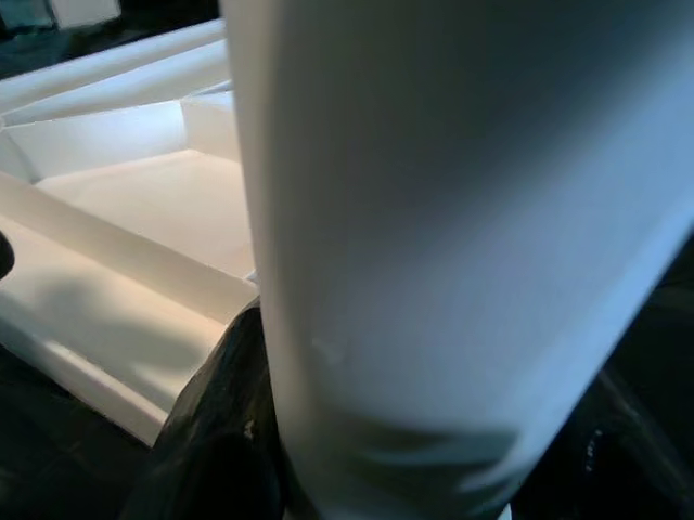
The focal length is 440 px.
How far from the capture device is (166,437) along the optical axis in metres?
0.059

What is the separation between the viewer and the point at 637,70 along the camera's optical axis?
38 millimetres

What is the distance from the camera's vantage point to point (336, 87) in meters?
0.043

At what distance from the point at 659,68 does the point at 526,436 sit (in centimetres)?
4.3

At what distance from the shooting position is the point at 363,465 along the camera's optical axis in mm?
56

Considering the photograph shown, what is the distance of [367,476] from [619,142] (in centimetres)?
4.8

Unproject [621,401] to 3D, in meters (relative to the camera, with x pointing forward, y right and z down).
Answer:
(0.059, 0.038, 0.020)

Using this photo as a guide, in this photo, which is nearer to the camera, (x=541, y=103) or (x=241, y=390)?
(x=541, y=103)

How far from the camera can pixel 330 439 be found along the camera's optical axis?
56 mm

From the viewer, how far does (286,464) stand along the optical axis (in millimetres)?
62

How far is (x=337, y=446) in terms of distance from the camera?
2.20 inches

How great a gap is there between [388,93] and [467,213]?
0.014 meters

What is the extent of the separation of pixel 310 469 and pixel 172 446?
0.018m

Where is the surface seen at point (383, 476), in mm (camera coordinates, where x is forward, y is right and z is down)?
(56, 5, 28)

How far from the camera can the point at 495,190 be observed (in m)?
0.042

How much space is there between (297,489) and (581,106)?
0.060 metres

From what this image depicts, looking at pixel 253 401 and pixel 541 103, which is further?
pixel 253 401

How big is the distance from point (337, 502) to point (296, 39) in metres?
0.059

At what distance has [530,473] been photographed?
60 millimetres

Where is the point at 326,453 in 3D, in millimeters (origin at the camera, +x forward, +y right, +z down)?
(57, -3, 26)
